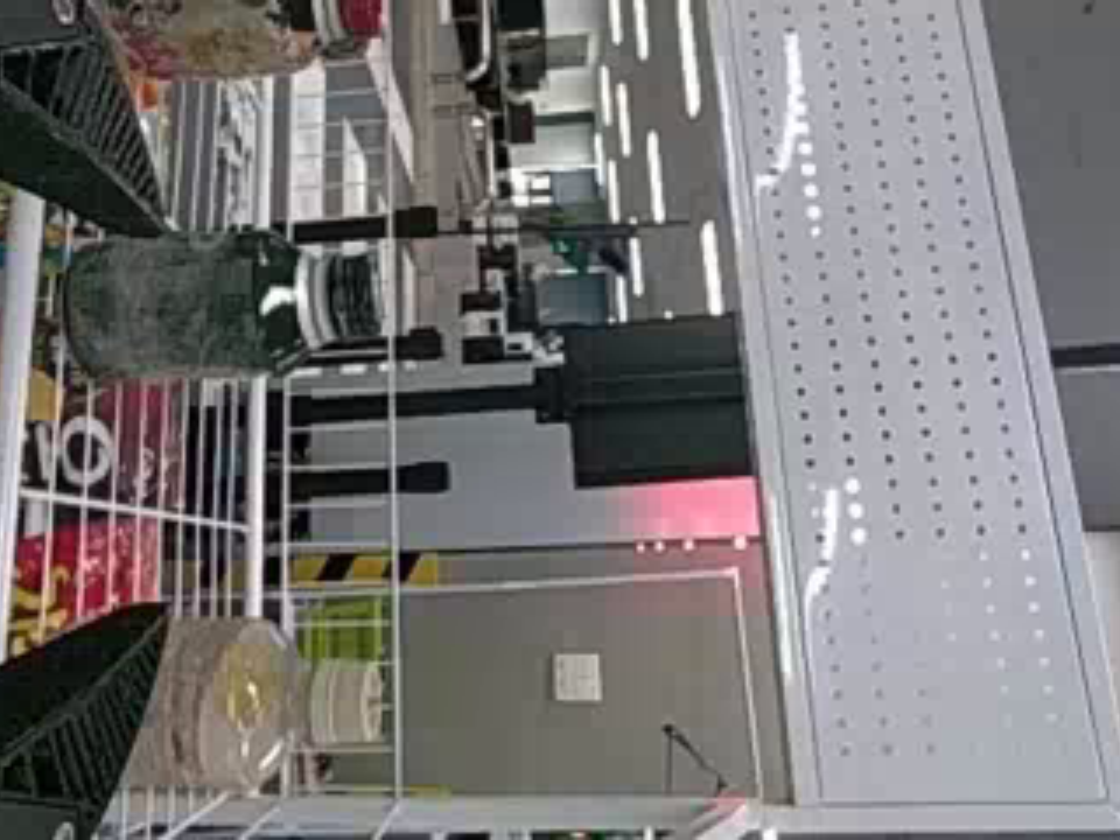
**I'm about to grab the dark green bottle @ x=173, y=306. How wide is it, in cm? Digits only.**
5.7

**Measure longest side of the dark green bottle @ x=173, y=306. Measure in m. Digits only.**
0.133

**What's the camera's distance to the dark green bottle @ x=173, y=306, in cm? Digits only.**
31.3

